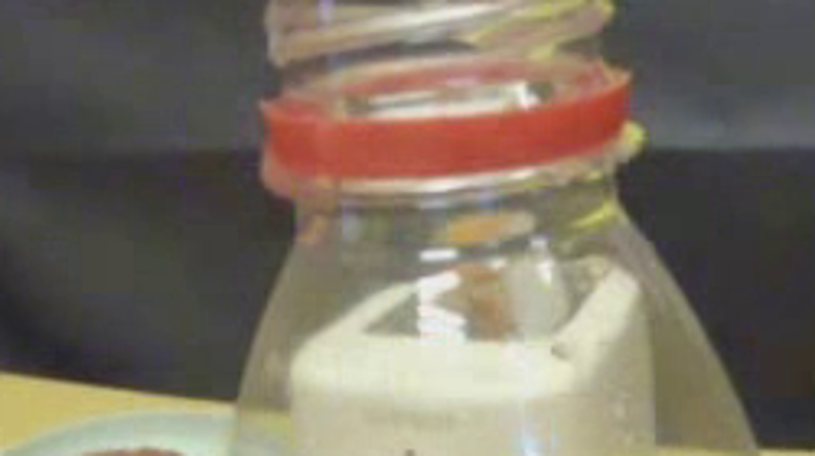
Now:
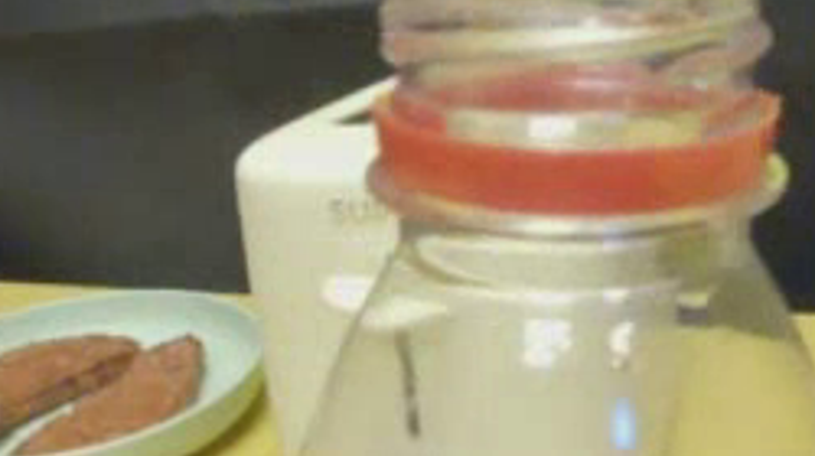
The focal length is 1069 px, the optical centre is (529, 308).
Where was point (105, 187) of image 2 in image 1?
[157, 300]
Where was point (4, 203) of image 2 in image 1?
[61, 310]
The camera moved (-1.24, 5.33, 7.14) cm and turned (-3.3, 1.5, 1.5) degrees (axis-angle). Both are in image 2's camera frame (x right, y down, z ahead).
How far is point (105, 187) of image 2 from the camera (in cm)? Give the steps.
Match in image 1: (157, 300)
Lens distortion: too large to triangulate
Depth by eye: about 73.8 cm
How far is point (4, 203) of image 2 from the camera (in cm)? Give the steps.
Match in image 1: (61, 310)
Lens distortion: too large to triangulate
Depth by eye: about 77.0 cm
